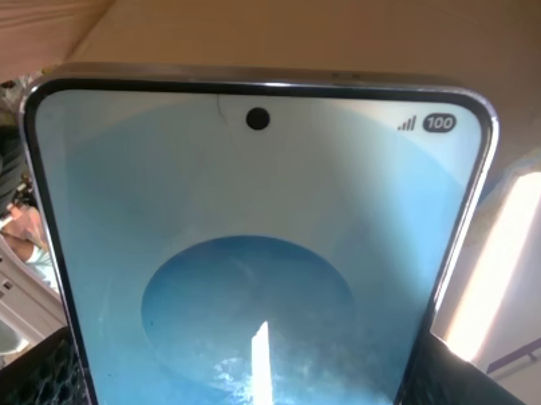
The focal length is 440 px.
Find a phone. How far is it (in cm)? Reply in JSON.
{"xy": [259, 193], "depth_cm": 7.4}
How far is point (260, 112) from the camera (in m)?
0.07
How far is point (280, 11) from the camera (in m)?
0.81
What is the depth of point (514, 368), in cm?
233.4
